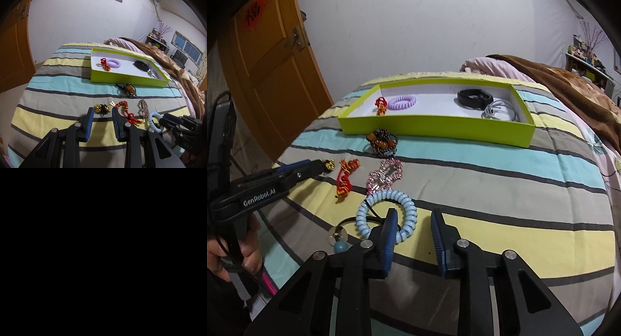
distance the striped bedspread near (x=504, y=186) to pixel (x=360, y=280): 14 centimetres
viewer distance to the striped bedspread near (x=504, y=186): 13 centimetres
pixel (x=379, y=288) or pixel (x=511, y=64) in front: pixel (x=379, y=288)
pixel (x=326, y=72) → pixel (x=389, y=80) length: 108 centimetres
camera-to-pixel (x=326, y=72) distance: 101 centimetres
